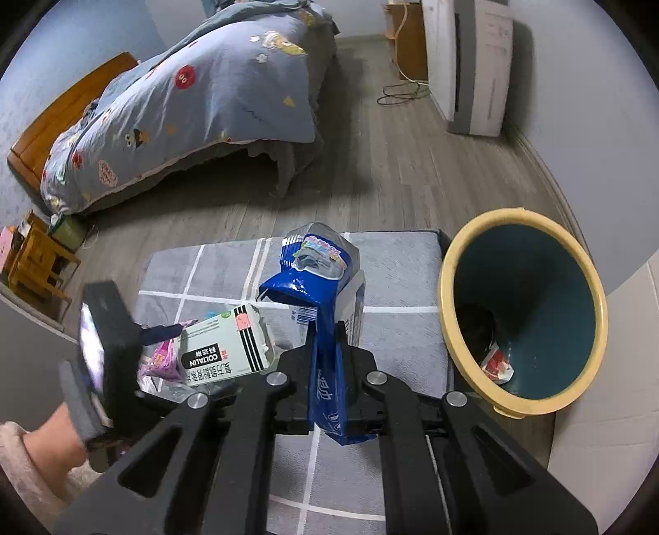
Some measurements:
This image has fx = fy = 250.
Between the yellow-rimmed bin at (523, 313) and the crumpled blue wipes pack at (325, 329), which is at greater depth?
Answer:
yellow-rimmed bin
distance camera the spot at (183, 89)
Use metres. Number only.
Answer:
0.500
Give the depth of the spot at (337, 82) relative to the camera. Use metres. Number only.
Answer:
1.219
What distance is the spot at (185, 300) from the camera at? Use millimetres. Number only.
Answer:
357
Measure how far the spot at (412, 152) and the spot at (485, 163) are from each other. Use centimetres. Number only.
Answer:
25.7
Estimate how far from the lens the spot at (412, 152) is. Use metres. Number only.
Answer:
0.750
